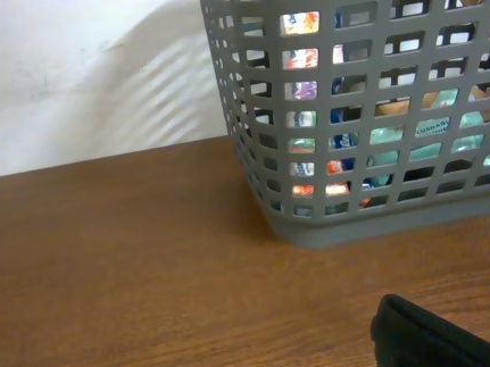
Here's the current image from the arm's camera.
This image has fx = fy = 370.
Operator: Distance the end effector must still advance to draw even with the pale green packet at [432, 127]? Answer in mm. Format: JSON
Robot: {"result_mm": 213}
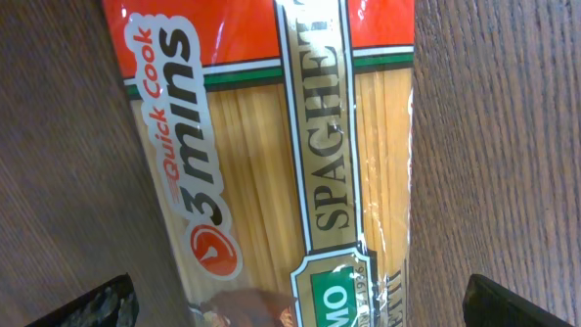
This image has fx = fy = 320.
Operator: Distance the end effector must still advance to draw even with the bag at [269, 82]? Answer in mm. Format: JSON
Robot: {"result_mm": 6}
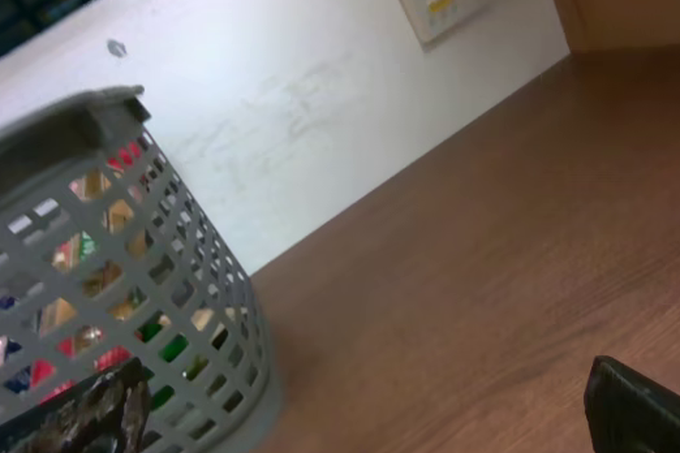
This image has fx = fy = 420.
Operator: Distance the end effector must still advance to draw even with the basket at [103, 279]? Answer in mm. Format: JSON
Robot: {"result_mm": 149}
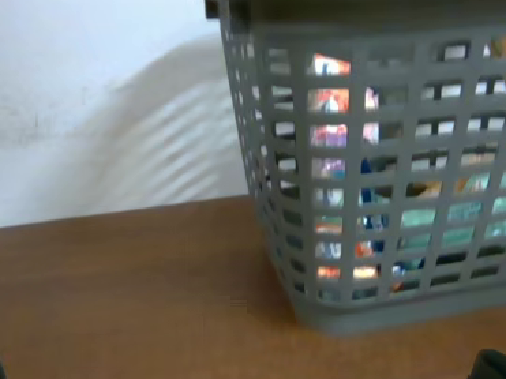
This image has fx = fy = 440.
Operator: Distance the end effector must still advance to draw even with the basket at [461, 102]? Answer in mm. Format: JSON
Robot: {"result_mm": 207}
